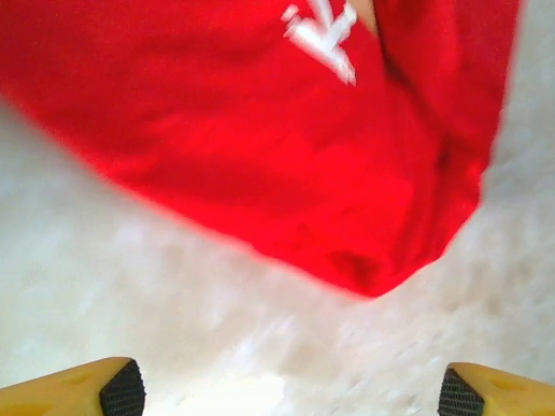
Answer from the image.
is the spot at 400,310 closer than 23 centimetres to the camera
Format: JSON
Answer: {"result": false}
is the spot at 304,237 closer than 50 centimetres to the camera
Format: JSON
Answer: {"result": true}
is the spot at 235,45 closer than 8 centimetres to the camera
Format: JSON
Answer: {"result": false}
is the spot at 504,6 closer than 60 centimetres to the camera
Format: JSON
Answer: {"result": true}
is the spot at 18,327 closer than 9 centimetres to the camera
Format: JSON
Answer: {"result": false}
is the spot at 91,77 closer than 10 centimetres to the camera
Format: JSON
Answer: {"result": false}
